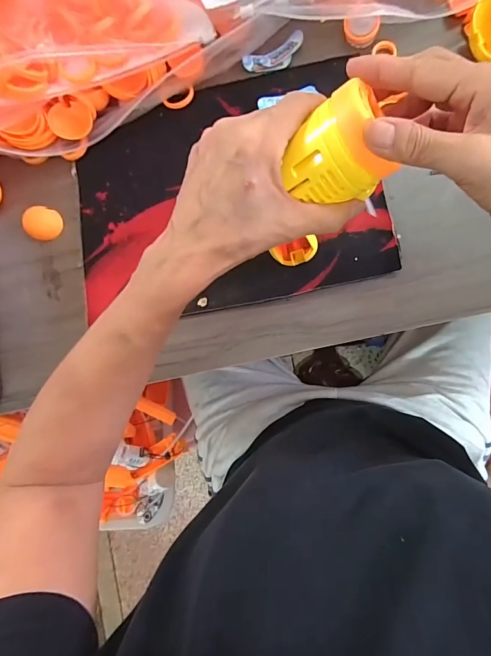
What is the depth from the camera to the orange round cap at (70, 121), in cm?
36.7
